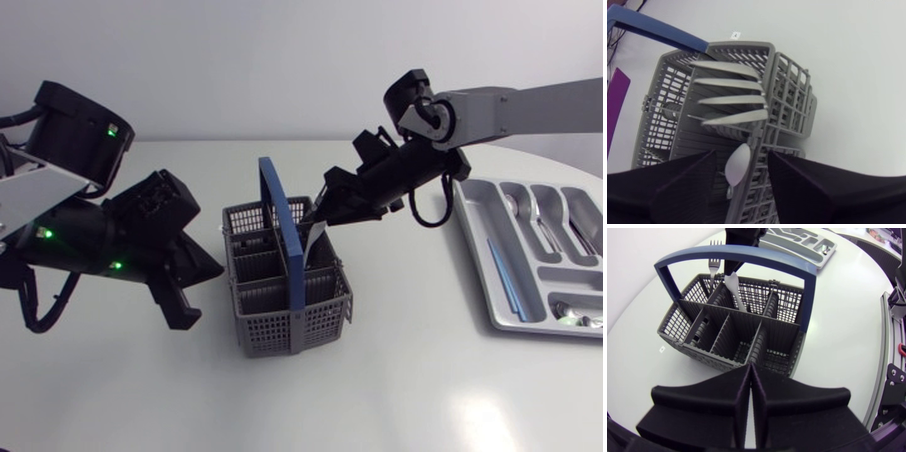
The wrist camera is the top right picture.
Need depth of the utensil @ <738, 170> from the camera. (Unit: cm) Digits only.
11.7

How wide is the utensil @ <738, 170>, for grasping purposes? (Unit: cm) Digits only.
1.3

